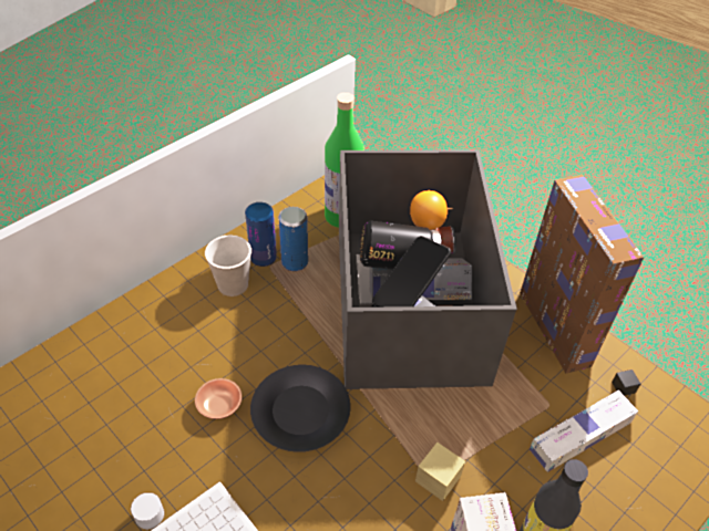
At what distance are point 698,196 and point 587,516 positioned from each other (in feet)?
5.947

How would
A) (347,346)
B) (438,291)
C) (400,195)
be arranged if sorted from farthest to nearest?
(400,195), (438,291), (347,346)

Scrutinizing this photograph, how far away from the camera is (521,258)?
239.9 cm

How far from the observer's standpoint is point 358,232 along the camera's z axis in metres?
1.537

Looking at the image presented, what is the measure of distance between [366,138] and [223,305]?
1508 mm

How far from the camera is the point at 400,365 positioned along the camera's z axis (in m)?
1.244

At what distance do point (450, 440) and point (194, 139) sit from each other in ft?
2.315

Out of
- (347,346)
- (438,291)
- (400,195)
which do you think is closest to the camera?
(347,346)

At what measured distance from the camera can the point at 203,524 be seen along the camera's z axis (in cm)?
110.9

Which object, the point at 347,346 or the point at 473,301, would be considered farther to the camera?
the point at 473,301

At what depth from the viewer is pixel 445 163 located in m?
1.405

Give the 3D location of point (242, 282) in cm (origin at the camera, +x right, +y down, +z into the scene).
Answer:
(-21.2, 3.2, 140.1)

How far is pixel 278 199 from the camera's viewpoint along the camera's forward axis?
1650 millimetres

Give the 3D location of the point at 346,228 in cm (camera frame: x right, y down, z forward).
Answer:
(-1.4, -6.2, 124.5)

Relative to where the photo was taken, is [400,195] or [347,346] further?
[400,195]

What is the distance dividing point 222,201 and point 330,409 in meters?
0.511

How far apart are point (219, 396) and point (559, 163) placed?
72.87 inches

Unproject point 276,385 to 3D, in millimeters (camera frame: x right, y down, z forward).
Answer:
(-135, 208, 1282)

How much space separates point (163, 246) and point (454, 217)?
1.927 ft

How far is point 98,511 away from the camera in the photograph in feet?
3.726

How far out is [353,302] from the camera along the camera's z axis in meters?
1.418

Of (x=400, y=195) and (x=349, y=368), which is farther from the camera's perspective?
(x=400, y=195)

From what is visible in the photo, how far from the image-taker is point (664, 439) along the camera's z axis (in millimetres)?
1246
